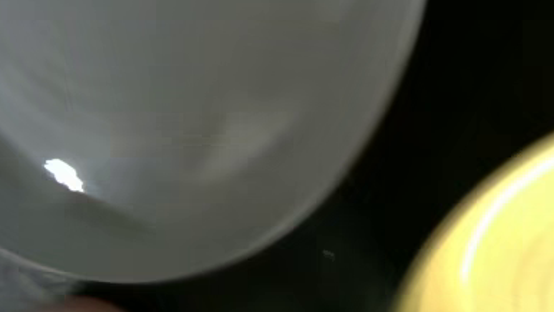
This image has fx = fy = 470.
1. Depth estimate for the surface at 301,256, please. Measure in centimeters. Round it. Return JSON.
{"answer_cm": 14}
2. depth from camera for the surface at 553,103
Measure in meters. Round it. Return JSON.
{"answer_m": 0.11}
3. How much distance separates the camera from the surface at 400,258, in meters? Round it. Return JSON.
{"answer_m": 0.13}
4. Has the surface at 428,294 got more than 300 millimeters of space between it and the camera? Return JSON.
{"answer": false}
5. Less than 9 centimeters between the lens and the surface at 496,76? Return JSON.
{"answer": false}
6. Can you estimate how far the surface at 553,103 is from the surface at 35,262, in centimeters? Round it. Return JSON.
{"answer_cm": 15}
